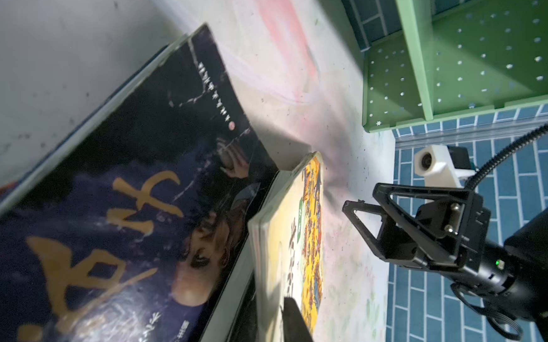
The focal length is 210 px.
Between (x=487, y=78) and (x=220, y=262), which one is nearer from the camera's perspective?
(x=220, y=262)

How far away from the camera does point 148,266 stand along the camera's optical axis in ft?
0.326

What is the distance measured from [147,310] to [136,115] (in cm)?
8.6

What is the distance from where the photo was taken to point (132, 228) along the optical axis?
0.093 m

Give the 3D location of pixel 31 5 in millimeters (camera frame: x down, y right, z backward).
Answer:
(-71, -111, -100)

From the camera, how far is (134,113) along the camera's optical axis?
8.9 cm

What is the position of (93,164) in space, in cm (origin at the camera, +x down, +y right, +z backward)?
(-0.2, -6.8, -7.9)

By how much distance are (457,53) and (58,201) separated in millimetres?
574

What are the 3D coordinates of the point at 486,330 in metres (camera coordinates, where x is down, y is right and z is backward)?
(0.389, 0.556, -0.533)

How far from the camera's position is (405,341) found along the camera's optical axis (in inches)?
24.31

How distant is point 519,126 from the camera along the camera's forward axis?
2.068 feet

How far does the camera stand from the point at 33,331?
0.068 m

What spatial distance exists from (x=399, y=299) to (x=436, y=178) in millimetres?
612

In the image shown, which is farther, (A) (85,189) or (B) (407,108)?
(B) (407,108)

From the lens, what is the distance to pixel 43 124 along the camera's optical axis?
9.9 centimetres

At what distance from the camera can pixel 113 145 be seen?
0.084 m

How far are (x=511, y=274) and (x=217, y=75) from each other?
0.973ft

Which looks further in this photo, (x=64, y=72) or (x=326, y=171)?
(x=326, y=171)

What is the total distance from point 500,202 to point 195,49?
86.0 centimetres

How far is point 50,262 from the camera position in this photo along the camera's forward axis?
0.071 m

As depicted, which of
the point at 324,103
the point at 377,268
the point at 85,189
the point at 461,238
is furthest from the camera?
the point at 377,268

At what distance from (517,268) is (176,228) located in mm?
296

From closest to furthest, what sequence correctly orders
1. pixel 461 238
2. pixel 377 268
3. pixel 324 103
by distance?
pixel 461 238 < pixel 324 103 < pixel 377 268
